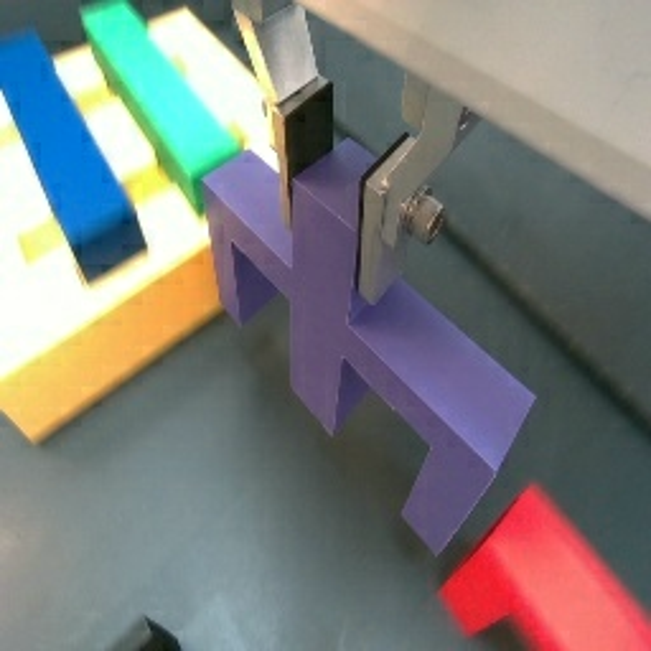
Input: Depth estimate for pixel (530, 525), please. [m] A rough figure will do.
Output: 0.16 m
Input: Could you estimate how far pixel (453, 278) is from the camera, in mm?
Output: 309 mm
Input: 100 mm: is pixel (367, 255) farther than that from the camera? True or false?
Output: true
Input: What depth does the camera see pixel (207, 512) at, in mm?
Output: 222 mm
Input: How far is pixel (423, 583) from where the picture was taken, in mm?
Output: 208 mm
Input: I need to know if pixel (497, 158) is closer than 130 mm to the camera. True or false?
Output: false
